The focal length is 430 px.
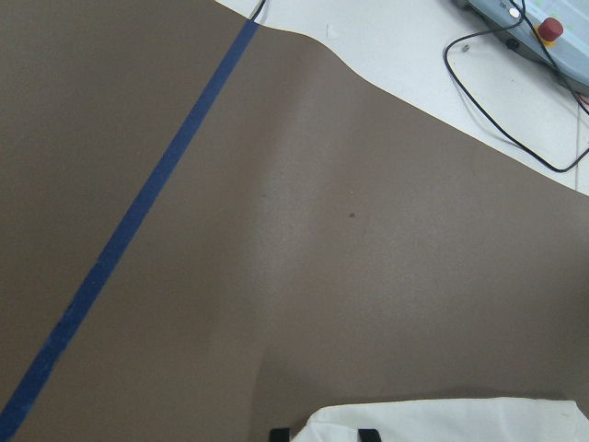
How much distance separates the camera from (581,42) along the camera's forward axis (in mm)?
574

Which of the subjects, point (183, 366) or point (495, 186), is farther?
point (495, 186)

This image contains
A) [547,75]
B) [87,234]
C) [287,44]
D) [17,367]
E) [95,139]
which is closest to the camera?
[17,367]

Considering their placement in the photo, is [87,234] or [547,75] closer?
[87,234]

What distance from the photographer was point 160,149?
262 mm

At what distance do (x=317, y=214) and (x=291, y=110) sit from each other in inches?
3.13

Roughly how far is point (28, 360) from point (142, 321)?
5.3 centimetres

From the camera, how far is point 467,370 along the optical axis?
0.268 metres

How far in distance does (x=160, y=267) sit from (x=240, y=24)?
0.195m

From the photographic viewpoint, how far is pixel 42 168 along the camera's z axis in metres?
0.237

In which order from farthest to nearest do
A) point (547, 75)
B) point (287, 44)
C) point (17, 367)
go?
point (547, 75)
point (287, 44)
point (17, 367)

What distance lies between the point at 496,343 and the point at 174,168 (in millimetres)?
235

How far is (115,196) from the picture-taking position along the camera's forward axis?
0.243m

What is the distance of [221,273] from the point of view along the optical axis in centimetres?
24.5

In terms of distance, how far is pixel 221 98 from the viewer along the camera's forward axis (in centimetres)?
28.9

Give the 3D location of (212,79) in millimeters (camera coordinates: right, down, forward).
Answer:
(-57, -98, 293)

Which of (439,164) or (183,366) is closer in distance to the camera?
(183,366)

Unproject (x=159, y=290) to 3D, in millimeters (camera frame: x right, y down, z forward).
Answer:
(-73, 36, 231)

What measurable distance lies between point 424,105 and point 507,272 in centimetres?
25.2

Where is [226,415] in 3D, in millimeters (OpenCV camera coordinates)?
(-35, 98, 217)

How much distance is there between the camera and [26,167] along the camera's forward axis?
0.234 m

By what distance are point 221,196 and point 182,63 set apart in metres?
0.102

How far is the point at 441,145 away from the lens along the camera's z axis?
33.4cm
